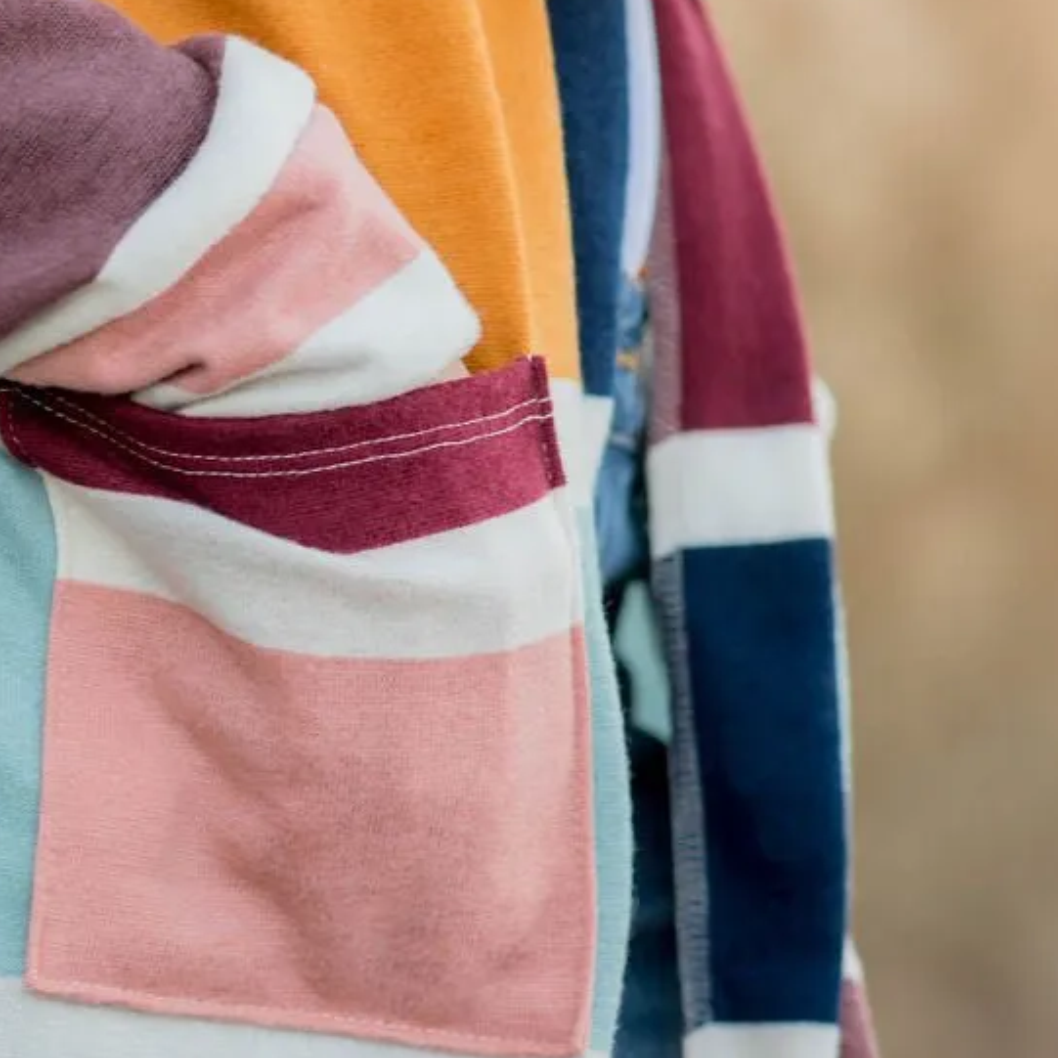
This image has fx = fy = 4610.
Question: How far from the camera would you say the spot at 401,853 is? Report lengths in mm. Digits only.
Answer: 1157

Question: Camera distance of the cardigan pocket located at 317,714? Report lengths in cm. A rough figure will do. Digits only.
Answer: 115

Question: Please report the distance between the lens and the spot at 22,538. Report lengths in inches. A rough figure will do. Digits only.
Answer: 46

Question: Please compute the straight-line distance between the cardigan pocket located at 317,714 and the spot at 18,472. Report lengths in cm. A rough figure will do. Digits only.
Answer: 10

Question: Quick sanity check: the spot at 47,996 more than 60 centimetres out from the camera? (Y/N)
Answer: Y

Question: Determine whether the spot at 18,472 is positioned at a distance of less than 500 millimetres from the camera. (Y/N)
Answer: N

